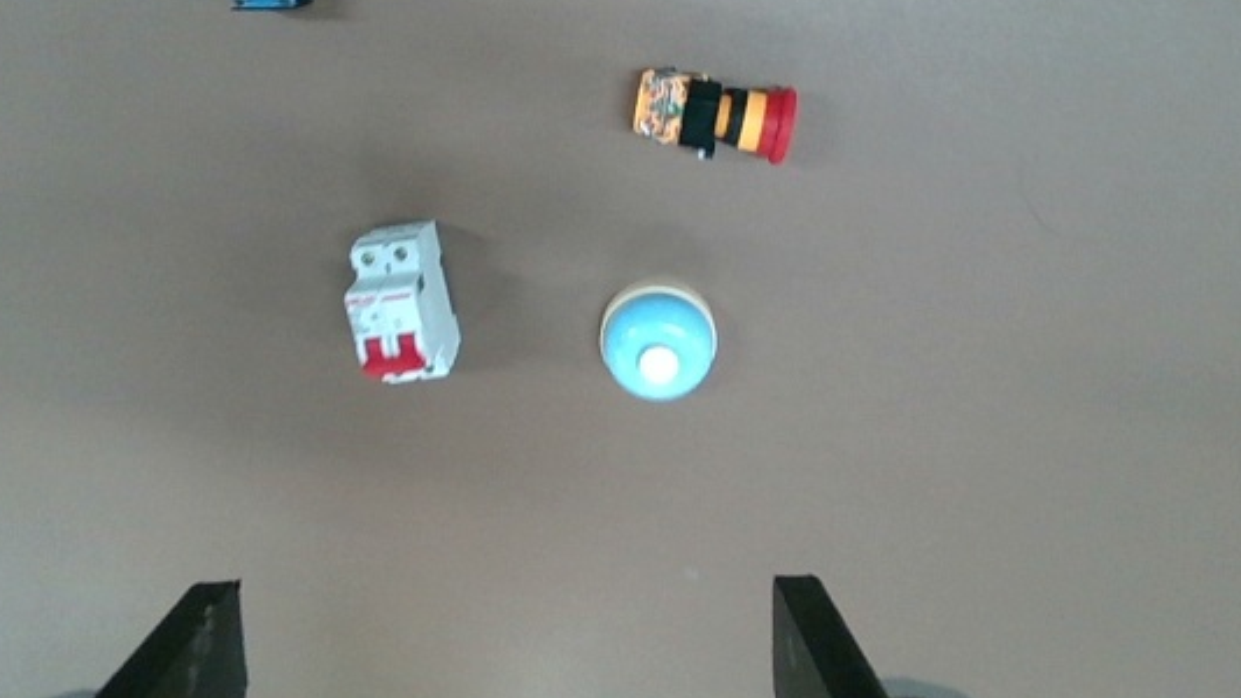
> Find the distance between the light blue dome bell at <657, 343> and the camera.
47.5 cm
> Could you tell me the width of the light blue dome bell at <657, 343>?
6.1 cm
